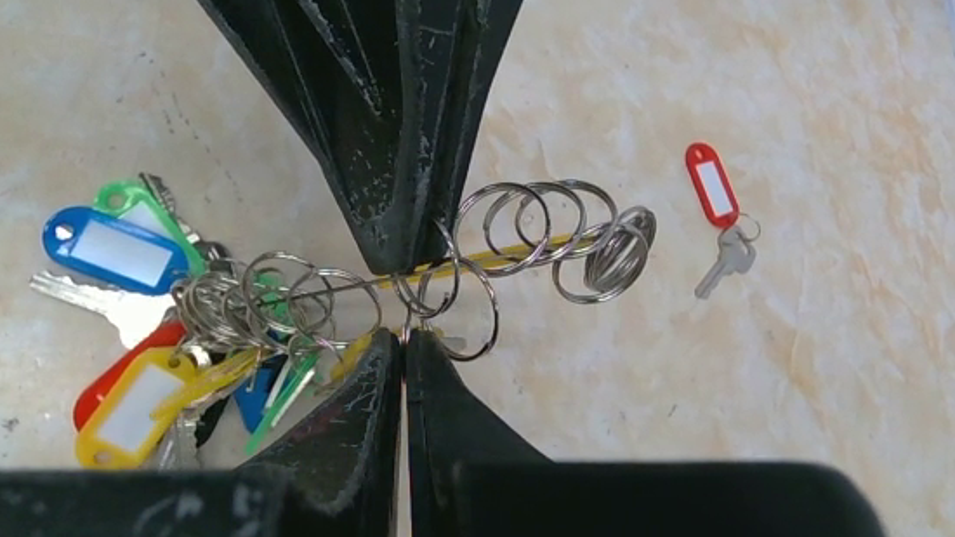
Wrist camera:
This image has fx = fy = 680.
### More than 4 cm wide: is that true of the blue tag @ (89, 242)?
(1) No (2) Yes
(1) No

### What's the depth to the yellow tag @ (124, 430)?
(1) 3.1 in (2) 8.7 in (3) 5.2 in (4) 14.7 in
(2) 8.7 in

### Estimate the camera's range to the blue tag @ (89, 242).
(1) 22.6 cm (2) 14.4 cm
(1) 22.6 cm

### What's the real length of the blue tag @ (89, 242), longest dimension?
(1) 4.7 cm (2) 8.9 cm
(1) 4.7 cm

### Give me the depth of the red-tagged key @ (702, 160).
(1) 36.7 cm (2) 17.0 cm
(1) 36.7 cm

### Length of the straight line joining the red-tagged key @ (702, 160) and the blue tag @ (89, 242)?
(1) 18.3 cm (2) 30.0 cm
(2) 30.0 cm

